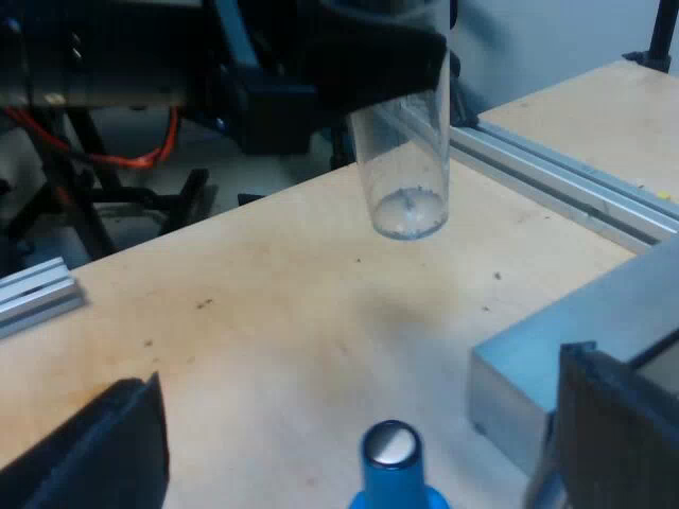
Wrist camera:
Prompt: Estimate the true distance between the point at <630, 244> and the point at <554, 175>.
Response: roughly 7.5 cm

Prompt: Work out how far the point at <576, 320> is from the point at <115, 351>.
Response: roughly 27.7 cm

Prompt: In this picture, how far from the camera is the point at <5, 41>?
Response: roughly 19.1 cm

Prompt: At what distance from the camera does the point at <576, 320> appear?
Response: roughly 32.5 cm

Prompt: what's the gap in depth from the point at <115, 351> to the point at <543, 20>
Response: roughly 101.5 cm

